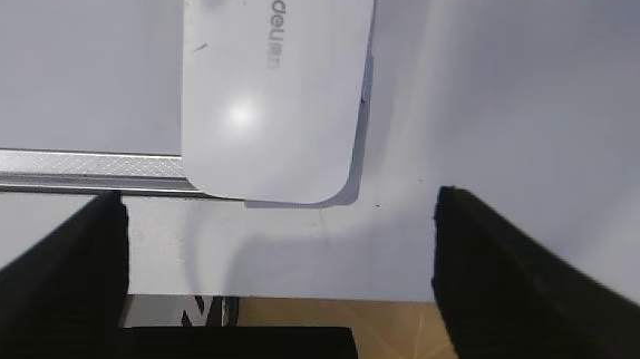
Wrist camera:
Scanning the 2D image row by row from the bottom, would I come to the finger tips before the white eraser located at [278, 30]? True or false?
true

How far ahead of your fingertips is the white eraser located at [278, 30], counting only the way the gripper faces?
around 7.6 cm

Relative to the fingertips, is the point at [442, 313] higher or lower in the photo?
lower

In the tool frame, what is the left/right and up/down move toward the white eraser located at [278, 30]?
right by 0.1 cm, then up by 2.2 cm

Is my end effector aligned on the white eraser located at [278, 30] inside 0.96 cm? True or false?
false

